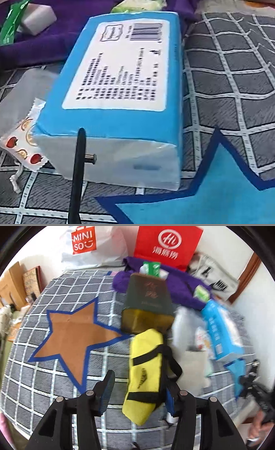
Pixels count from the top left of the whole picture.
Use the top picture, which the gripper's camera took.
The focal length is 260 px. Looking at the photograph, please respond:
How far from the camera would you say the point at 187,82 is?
0.245m

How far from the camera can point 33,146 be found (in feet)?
0.663

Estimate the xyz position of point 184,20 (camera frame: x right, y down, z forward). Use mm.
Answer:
(52, -96, 260)

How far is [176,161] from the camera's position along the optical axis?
14.4 centimetres

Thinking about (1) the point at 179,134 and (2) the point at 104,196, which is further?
(2) the point at 104,196

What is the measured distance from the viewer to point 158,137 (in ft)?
0.446

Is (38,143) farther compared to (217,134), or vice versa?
(217,134)

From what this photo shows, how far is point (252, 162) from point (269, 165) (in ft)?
0.045

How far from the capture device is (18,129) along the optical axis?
8.58 inches

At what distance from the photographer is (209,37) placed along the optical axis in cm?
30.5

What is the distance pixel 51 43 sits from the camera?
279 millimetres

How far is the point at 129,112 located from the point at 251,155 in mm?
102

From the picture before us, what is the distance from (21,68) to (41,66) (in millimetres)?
29

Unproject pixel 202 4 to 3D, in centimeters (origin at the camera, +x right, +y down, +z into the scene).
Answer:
(11.0, -17.4, 38.4)

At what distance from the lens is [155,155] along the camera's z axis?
0.143 m

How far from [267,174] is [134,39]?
140 millimetres

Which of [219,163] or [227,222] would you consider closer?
[227,222]
